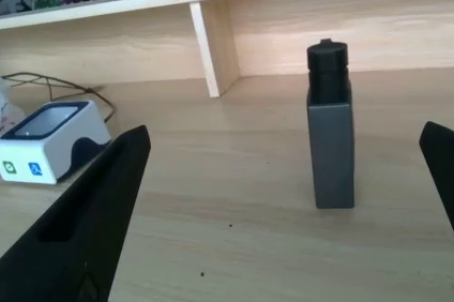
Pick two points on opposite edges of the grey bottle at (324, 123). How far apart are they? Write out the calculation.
True size ≈ 3.2 cm
Edge pixels: (308, 124), (352, 123)
Size in the image = √((352 − 308)² + (124 − 123)²) = 44 px
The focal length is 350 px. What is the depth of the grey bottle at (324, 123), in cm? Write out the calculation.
Distance = focal length × true size ÷ size in the image = 350 × 3.2 ÷ 44 = 25.5 cm
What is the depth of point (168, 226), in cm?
32.7
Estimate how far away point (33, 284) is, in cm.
6.3
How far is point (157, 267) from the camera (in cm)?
28.7
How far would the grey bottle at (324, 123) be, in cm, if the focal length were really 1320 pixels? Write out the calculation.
Distance = focal length × true size ÷ size in the image = 1320 × 3.2 ÷ 44 = 96.0 cm
